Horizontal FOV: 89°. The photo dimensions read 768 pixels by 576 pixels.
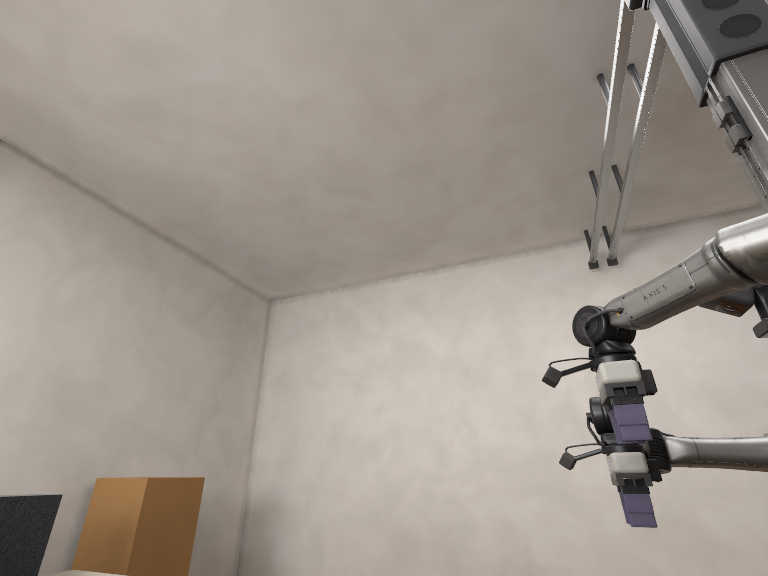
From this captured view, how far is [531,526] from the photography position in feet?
9.012

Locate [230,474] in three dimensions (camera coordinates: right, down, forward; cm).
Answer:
(-139.6, 169.6, 354.9)

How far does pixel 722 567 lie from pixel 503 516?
1.252 metres

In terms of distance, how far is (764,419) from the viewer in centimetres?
250.5

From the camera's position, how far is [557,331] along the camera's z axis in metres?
3.205

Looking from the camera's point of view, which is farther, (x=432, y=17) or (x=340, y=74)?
(x=340, y=74)

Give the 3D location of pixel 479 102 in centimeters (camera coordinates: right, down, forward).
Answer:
(52.9, -102.7, 216.1)

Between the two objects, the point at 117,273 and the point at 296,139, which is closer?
the point at 296,139

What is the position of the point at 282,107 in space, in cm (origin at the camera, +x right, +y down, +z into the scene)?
(-56.7, -100.8, 217.9)

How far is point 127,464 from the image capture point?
272.1cm

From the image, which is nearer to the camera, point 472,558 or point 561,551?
point 561,551

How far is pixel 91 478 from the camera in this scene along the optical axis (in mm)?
2498

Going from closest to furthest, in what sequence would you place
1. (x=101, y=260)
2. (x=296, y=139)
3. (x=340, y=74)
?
(x=340, y=74)
(x=296, y=139)
(x=101, y=260)

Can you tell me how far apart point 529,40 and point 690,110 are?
3.693 ft

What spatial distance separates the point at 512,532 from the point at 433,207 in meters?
2.427

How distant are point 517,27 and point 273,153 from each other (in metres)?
1.527

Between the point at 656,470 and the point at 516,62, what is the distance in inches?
76.14

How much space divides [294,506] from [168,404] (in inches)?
55.70

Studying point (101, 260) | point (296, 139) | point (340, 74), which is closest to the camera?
point (340, 74)

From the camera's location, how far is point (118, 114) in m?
2.211

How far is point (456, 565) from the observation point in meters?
2.824

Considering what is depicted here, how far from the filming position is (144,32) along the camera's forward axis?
1807mm

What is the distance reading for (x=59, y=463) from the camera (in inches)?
92.62
